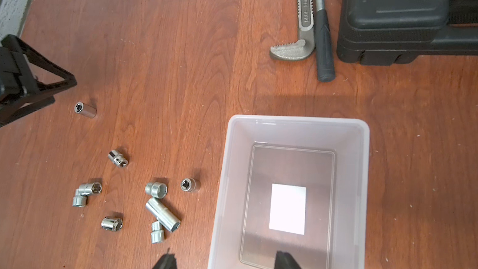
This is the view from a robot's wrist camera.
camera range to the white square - 224 mm.
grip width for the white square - 37 mm.
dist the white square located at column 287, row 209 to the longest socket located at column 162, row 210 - 152 mm.
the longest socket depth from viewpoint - 262 mm.
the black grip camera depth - 240 mm.
